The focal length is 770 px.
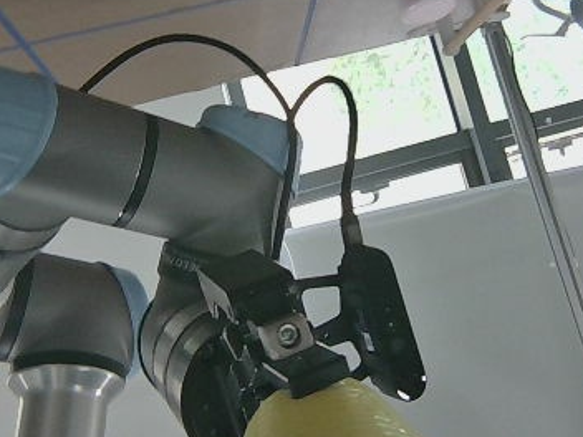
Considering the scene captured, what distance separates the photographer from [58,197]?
1.505 feet

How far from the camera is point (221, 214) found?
1.695ft

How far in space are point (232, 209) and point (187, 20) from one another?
0.602 m

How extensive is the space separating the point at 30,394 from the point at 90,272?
0.116m

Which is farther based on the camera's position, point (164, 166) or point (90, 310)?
point (90, 310)

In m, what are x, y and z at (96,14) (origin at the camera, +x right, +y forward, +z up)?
(-0.241, 0.947, 0.253)

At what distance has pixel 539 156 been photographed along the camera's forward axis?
4.585ft

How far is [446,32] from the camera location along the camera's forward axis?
34.62 inches

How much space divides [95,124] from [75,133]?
0.047 feet

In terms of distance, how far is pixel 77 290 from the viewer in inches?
27.30

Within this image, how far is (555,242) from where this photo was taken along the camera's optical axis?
1.409 m

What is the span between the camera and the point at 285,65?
138.8 centimetres

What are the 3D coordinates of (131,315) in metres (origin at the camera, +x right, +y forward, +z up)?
(-0.147, 0.723, -0.089)

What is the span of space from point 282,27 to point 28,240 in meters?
0.739

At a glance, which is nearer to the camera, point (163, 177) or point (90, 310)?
point (163, 177)

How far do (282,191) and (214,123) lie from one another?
0.067 metres

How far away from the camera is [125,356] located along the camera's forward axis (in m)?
0.711

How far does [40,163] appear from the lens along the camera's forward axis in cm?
44.0

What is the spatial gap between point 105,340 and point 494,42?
3.315 feet

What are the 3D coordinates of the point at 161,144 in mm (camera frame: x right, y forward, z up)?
(-81, 484, 46)
